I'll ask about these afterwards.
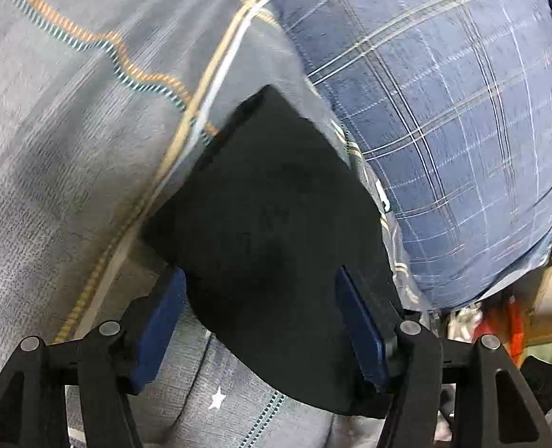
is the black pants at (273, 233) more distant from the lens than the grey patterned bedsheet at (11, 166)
yes

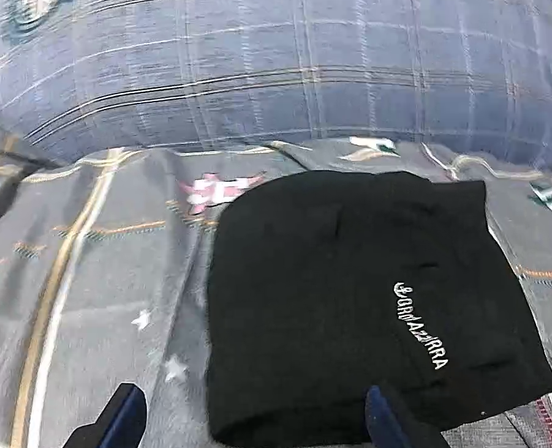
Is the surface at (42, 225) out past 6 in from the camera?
yes

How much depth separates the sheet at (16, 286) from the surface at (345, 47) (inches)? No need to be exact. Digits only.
8

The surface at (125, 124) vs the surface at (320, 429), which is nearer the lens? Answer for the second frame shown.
surface at (320, 429)

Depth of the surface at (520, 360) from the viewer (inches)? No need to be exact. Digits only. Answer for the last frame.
7

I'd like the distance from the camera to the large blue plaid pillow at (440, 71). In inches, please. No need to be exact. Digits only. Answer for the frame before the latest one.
12

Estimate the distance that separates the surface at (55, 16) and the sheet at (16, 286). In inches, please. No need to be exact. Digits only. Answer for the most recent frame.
17

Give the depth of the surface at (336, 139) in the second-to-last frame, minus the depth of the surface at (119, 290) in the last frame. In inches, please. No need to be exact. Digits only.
4

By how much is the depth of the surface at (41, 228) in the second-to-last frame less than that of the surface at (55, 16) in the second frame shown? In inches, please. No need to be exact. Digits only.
14

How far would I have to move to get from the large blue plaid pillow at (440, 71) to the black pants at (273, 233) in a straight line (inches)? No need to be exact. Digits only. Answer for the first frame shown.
14

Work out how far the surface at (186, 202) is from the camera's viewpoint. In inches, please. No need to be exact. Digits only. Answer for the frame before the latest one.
5

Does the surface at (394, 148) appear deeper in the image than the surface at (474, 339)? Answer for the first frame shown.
no

